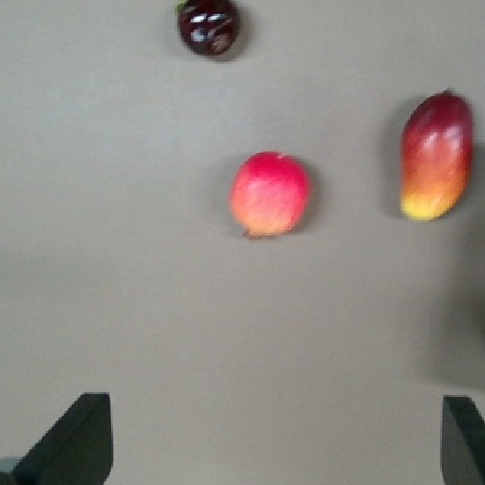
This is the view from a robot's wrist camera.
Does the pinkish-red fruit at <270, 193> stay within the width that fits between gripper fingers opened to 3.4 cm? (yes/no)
no
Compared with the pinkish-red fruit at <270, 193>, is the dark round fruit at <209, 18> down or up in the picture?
up
